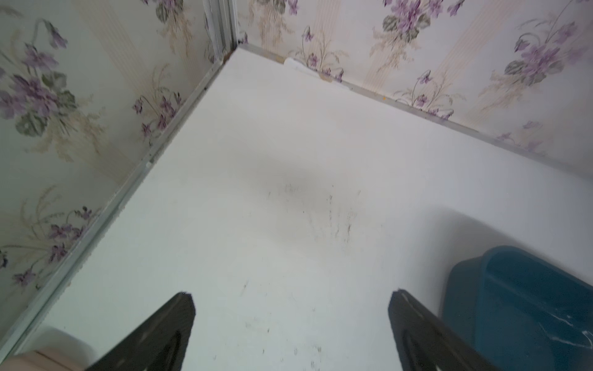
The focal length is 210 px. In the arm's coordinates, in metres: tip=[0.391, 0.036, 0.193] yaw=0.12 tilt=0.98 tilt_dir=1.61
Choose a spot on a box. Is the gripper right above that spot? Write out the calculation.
Box: pixel (529, 305)
Where the gripper would land: (277, 303)
Gap right in the picture: about 0.338 m
Gap up in the picture: about -0.004 m
Picture right, in the arm's axes = (cos(yaw), sin(yaw)) = (cos(0.12), sin(0.12)) = (0.993, 0.120)
Picture up, in the arm's axes = (-sin(yaw), cos(yaw)) = (-0.120, 0.993)
Move = gap right * picture right + gap up * picture up = 0.338 * (0.993, 0.120) + (-0.004) * (-0.120, 0.993) = (0.336, 0.037) m
Target = tip + move = (0.391, 0.036) + (0.336, 0.037) = (0.727, 0.073) m
Distance to move = sqrt(0.336^2 + 0.037^2) = 0.338 m
Lined up (within 0.02 m)? 0.338 >= 0.02, so no
